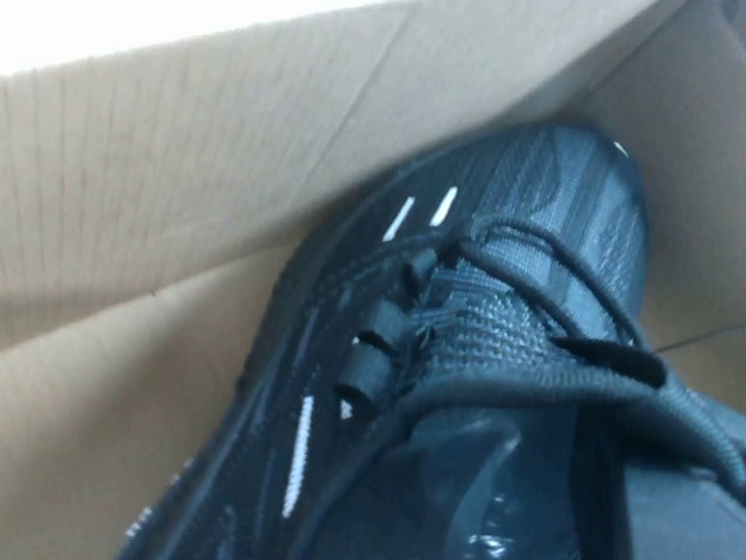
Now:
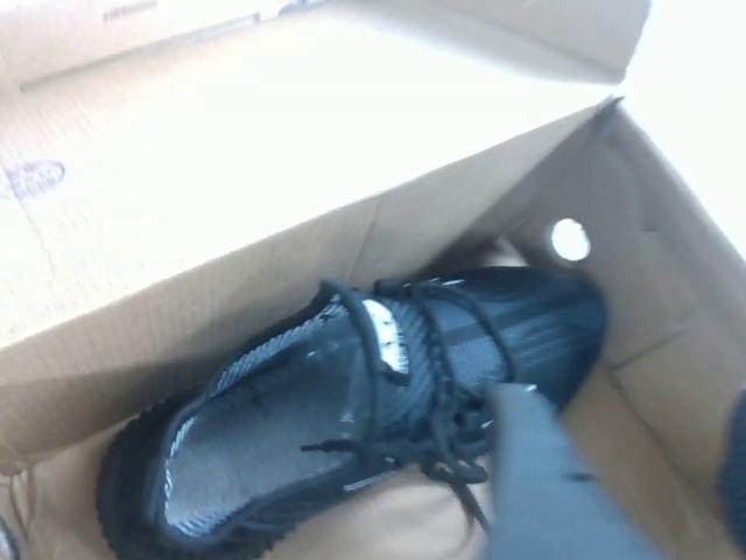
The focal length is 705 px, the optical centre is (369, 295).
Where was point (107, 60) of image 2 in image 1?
out of view
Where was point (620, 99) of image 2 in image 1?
out of view
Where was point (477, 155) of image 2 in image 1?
out of view
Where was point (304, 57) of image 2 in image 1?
out of view
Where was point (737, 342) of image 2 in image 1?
out of view
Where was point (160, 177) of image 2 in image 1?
out of view
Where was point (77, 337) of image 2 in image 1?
out of view
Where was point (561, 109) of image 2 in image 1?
out of view
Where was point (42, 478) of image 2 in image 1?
out of view
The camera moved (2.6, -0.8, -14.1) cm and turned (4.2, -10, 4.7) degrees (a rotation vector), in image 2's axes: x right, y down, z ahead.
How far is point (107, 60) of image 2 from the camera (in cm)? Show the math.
Same point in image 1: out of view, so can't triangulate
Depth: about 40.1 cm
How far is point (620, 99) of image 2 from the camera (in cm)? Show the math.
Same point in image 1: out of view, so can't triangulate
Depth: about 32.3 cm
